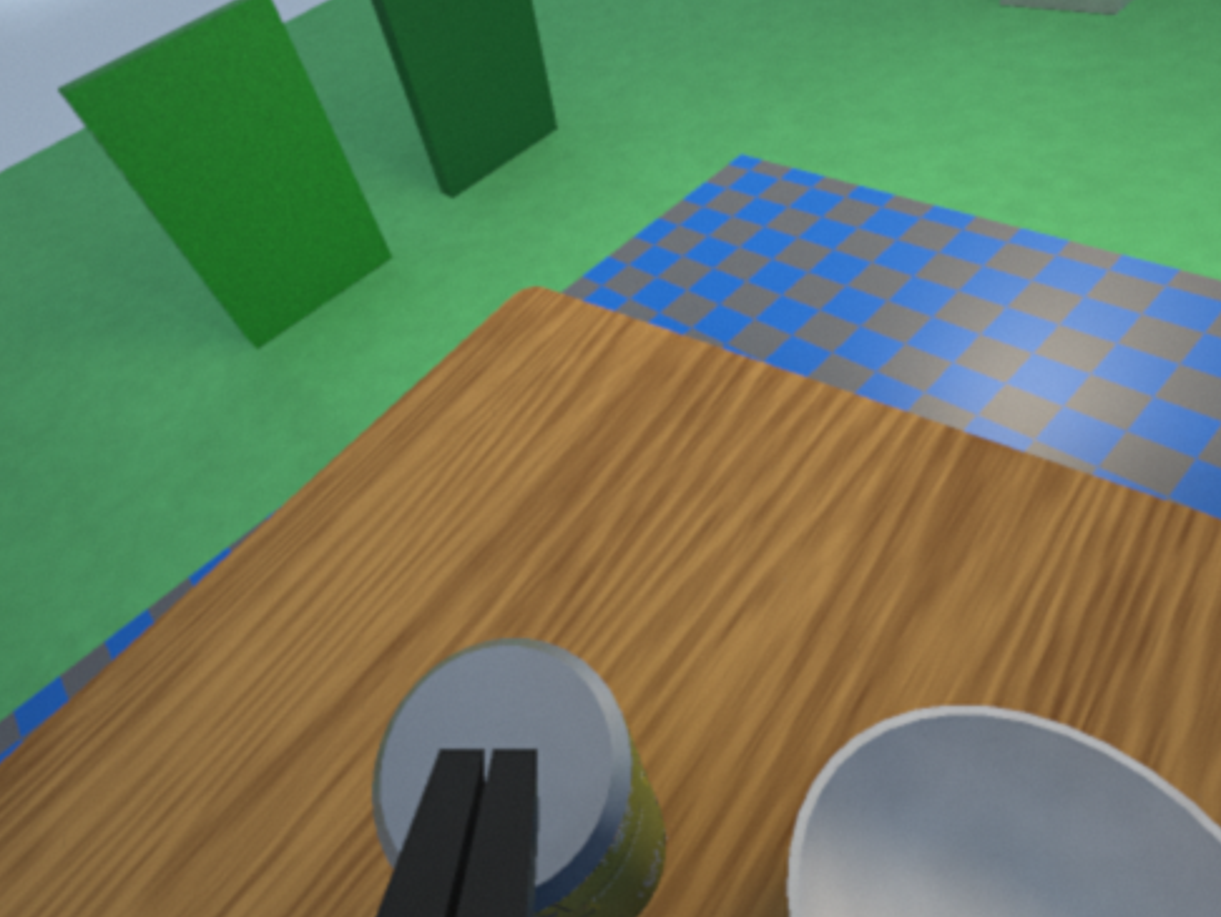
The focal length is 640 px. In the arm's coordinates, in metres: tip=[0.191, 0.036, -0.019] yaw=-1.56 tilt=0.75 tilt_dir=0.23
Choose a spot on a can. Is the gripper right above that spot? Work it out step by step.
Can: pixel (571, 775)
Spot straight below the gripper: (574, 852)
Error right in the image ~ 0.000 m
Error up in the image ~ 0.016 m
Image right, in the arm's axes = (cos(yaw), sin(yaw)) = (cos(-1.56), sin(-1.56)) = (0.011, -1.000)
Image up, in the arm's axes = (-sin(yaw), cos(yaw)) = (1.000, 0.011)
Move = error right * image right + error up * image up = 0.000 * (0.011, -1.000) + 0.016 * (1.000, 0.011) = (0.016, 0.000) m
New position = tip + move = (0.191, 0.036) + (0.016, 0.000) = (0.207, 0.036) m
Length of the move = sqrt(0.016**2 + 0.000**2) = 0.016 m
Lined up (within 0.02 m)? 0.016 < 0.02, so yes
